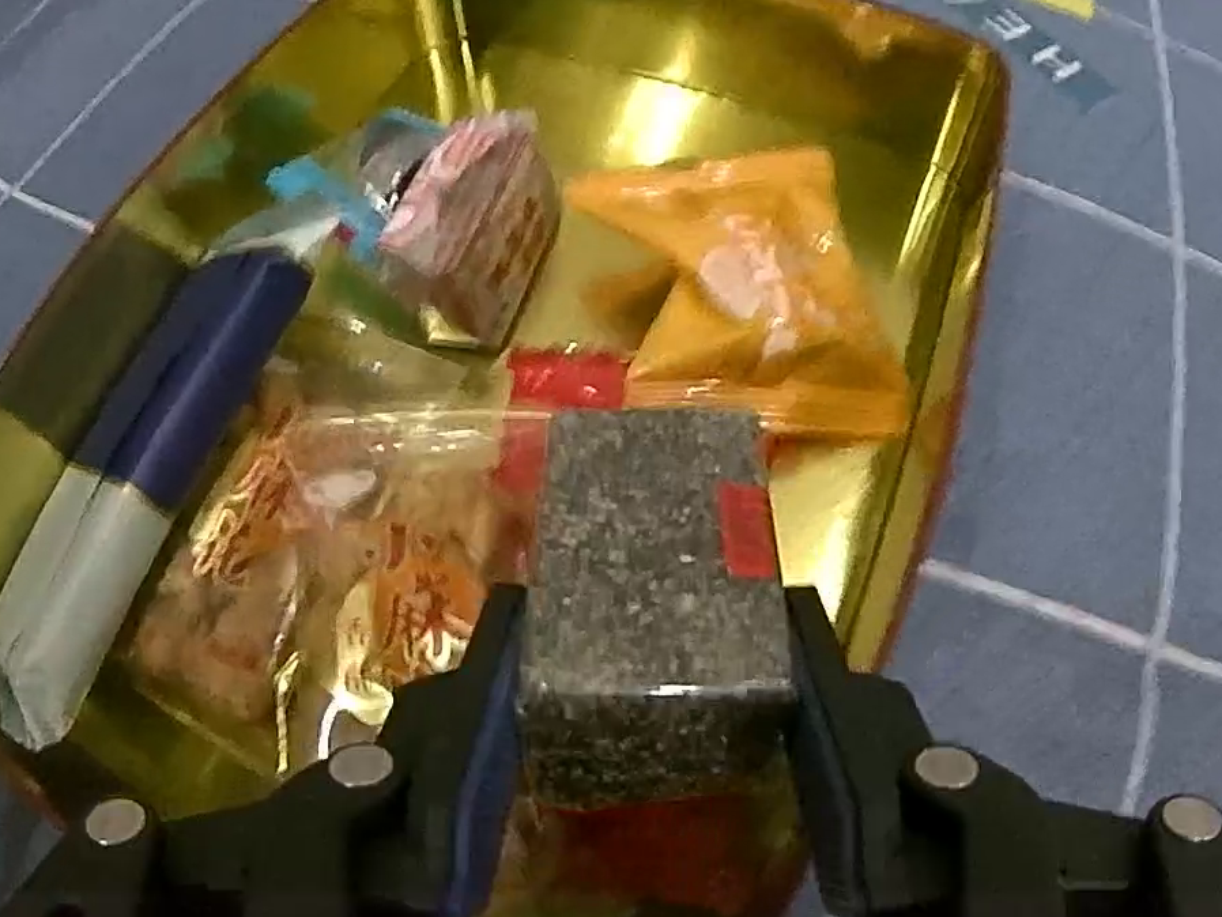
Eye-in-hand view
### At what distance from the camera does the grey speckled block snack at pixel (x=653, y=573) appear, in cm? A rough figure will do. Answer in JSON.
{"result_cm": 11}

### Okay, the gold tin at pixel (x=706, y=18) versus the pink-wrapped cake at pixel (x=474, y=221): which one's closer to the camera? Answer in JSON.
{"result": "pink-wrapped cake"}

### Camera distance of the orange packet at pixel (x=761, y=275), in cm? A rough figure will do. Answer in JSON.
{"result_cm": 16}

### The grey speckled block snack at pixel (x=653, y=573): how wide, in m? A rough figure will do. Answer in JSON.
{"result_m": 0.03}

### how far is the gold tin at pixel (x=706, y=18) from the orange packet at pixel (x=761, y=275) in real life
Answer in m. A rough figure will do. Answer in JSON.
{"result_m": 0.09}

